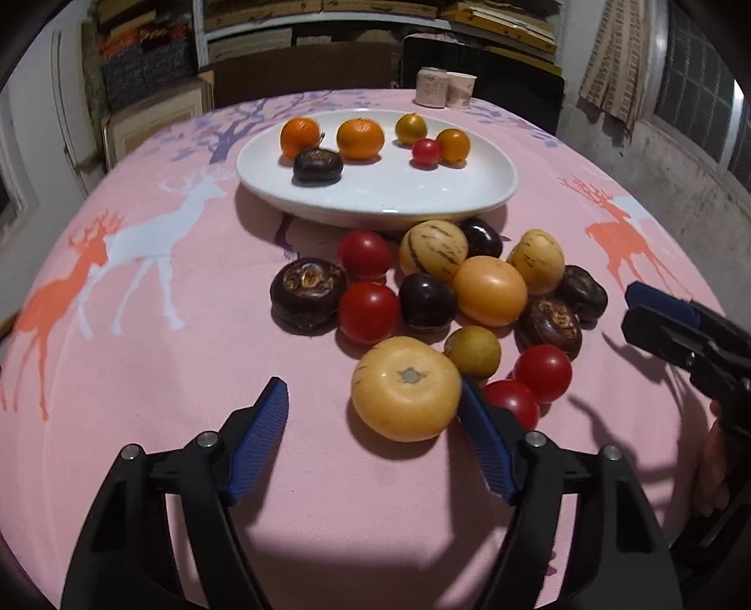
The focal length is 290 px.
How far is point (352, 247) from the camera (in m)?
0.158
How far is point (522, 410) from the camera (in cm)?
10.0
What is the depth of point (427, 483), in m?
0.103
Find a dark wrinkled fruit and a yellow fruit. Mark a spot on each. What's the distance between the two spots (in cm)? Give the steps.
Dark wrinkled fruit: at (309, 289), depth ≈ 14.1 cm
Yellow fruit: at (405, 384), depth ≈ 10.1 cm
Difference across the image ≈ 5.7 cm
Depth difference = 14.1 − 10.1 = 4.0 cm
Total distance = √(difference across the image² + depth difference²) = √(5.7² + 4.0²) = 7.0 cm
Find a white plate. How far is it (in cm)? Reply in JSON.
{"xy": [387, 194], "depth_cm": 22.5}
